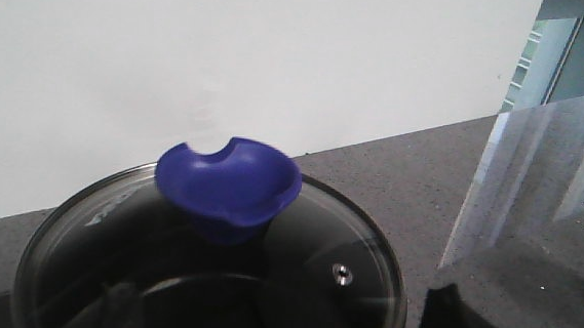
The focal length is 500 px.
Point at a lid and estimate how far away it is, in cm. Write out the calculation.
Location: (268, 326)
Opposite edges: (17, 283), (403, 314)
Size in pixels = sqrt((403 - 17)^2 + (314 - 283)^2) = 387 px
True size: about 16.2 cm
Distance = focal length * true size / size in pixels = 500 * 16.2 / 387 = 20.9 cm
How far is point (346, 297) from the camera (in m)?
0.221
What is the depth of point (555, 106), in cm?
80.6
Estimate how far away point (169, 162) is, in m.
0.215
